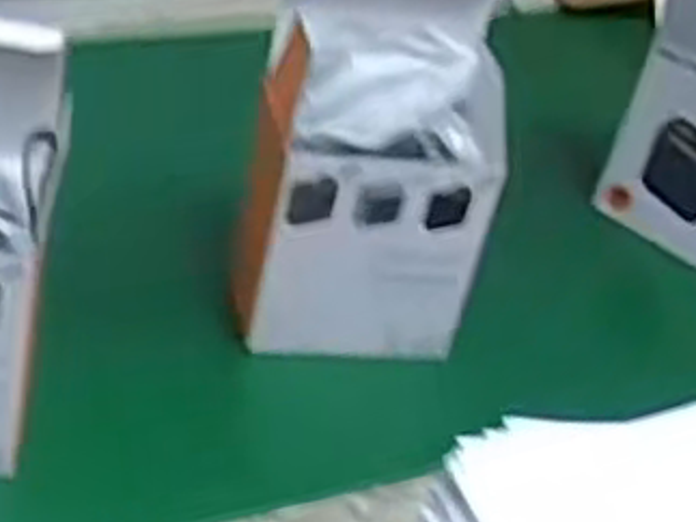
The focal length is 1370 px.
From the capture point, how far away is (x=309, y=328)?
628 millimetres

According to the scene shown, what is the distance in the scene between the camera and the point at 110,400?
667 millimetres

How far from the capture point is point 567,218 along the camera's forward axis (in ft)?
2.630

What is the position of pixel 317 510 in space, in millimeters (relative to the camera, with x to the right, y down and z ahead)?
(-13, 102, 558)

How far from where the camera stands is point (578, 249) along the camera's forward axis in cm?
80.3

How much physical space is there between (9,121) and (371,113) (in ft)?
0.527

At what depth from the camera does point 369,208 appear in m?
0.596

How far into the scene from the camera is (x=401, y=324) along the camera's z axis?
63.9 centimetres

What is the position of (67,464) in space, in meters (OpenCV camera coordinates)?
(-0.135, 0.098, 0.654)

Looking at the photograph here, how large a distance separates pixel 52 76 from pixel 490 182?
0.647ft

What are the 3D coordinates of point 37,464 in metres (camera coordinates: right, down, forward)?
(-0.149, 0.098, 0.647)

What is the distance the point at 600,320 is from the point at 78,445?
323 mm

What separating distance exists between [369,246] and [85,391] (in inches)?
6.64

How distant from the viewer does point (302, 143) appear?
0.585 meters

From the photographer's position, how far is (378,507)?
562 millimetres

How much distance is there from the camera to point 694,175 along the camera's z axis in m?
0.748
